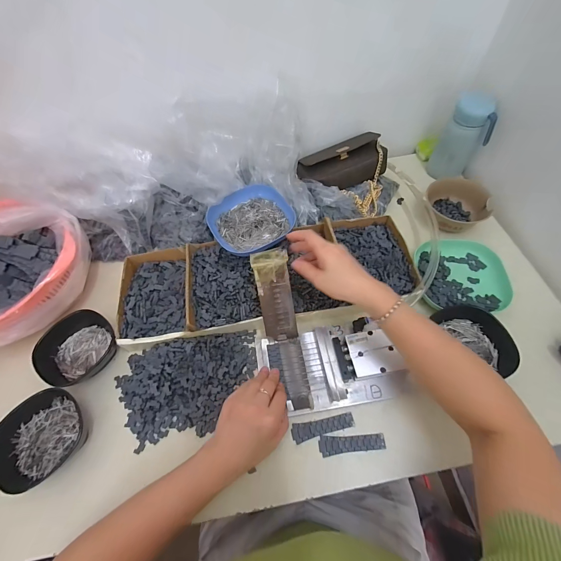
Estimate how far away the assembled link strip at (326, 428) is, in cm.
39.1
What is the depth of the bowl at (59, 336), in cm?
44.0
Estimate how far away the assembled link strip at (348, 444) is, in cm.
37.6
